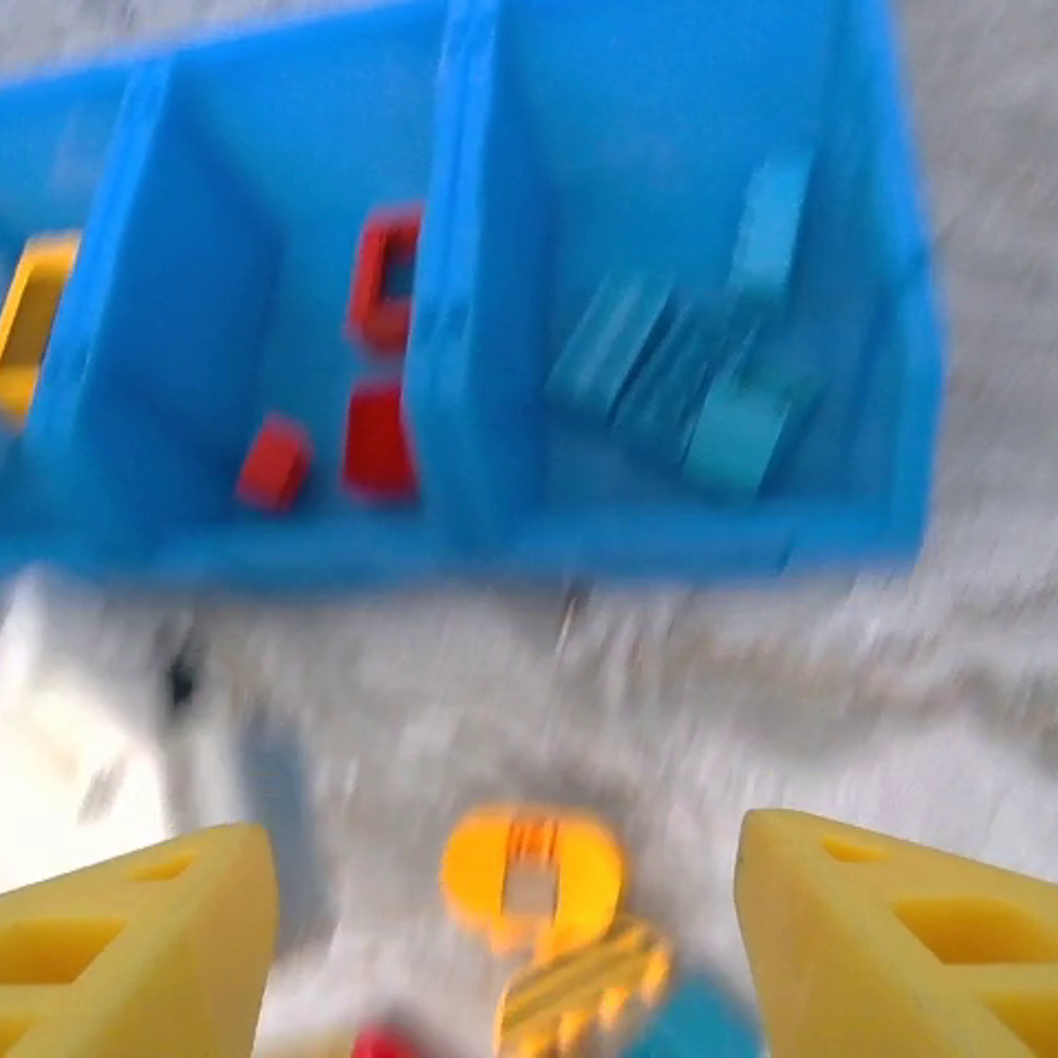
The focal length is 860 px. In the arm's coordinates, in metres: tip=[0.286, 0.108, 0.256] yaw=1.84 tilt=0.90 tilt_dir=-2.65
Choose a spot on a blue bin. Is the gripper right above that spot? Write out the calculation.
Blue bin: pixel (576, 142)
Where the gripper would land: (689, 899)
Error right in the image: about -0.012 m
Error up in the image: about 0.331 m
Image right, in the arm's axes = (cos(yaw), sin(yaw)) = (cos(1.84), sin(1.84)) = (-0.266, 0.964)
Image up, in the arm's axes = (-sin(yaw), cos(yaw)) = (-0.964, -0.266)
Move = error right * image right + error up * image up = -0.012 * (-0.266, 0.964) + 0.331 * (-0.964, -0.266) = (-0.316, -0.100) m
Goal = tip + move = (0.286, 0.108) + (-0.316, -0.100) = (-0.030, 0.008) m
Length of the move = sqrt((-0.316)^2 + (-0.100)^2) = 0.331 m
Lined up (within 0.02 m)? 0.331 >= 0.02, so no
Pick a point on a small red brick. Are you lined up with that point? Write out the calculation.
Small red brick: pixel (278, 457)
Where the gripper would land: (689, 899)
Error right in the image: about -0.156 m
Error up in the image: about 0.185 m
Image right, in the arm's axes = (cos(yaw), sin(yaw)) = (cos(1.84), sin(1.84)) = (-0.266, 0.964)
Image up, in the arm's axes = (-sin(yaw), cos(yaw)) = (-0.964, -0.266)
Move = error right * image right + error up * image up = -0.156 * (-0.266, 0.964) + 0.185 * (-0.964, -0.266) = (-0.137, -0.200) m
Goal = tip + move = (0.286, 0.108) + (-0.137, -0.200) = (0.149, -0.092) m
Length of the move = sqrt((-0.137)^2 + (-0.200)^2) = 0.242 m
Lined up (within 0.02 m)? 0.242 >= 0.02, so no
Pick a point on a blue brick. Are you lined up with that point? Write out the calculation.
Blue brick: pixel (602, 358)
Where the gripper would land: (689, 899)
Error right in the image: about -0.011 m
Error up in the image: about 0.217 m
Image right, in the arm's axes = (cos(yaw), sin(yaw)) = (cos(1.84), sin(1.84)) = (-0.266, 0.964)
Image up, in the arm's axes = (-sin(yaw), cos(yaw)) = (-0.964, -0.266)
Move = error right * image right + error up * image up = -0.011 * (-0.266, 0.964) + 0.217 * (-0.964, -0.266) = (-0.206, -0.068) m
Goal = tip + move = (0.286, 0.108) + (-0.206, -0.068) = (0.080, 0.040) m
Length of the move = sqrt((-0.206)^2 + (-0.068)^2) = 0.217 m
Lined up (within 0.02 m)? 0.217 >= 0.02, so no
